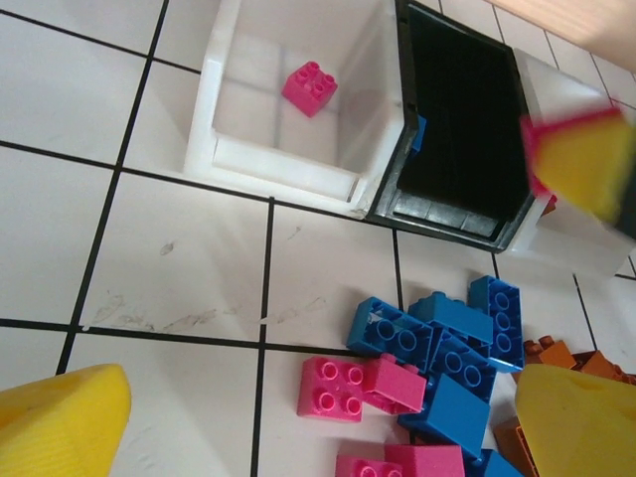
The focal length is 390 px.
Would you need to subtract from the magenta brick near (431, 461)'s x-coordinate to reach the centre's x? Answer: yes
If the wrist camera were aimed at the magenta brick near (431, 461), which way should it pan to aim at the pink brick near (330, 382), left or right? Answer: left
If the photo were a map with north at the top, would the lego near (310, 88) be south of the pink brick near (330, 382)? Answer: no
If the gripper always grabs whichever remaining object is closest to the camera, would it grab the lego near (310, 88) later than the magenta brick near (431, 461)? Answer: yes
